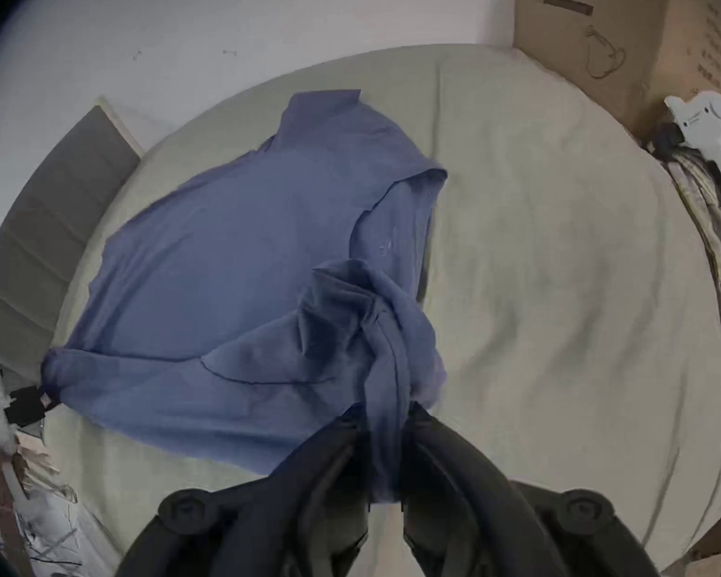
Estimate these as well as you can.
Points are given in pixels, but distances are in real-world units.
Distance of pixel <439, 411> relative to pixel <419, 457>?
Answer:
3.8 inches
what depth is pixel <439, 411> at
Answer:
Somewhere near 6.0 inches.
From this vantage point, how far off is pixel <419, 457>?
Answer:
Close to 2.7 inches.
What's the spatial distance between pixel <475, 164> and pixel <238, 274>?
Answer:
Just about 11.0 inches.
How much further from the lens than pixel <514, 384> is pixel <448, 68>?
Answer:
The gap is 10.7 inches.
